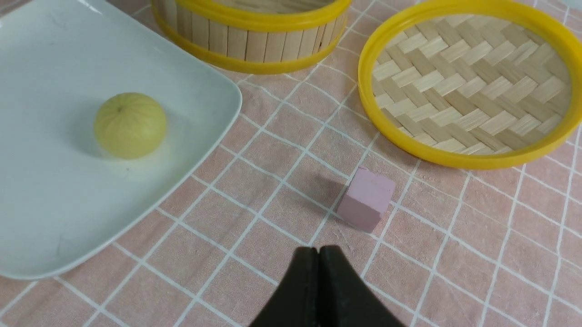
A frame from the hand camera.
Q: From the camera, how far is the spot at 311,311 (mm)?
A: 82 mm.
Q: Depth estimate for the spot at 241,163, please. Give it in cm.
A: 36.5 cm.
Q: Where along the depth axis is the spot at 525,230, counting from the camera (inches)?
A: 14.8 in.
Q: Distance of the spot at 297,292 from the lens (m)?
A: 0.088 m.
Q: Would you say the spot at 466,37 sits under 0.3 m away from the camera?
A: No.
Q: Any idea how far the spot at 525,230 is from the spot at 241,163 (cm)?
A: 26.4 cm.
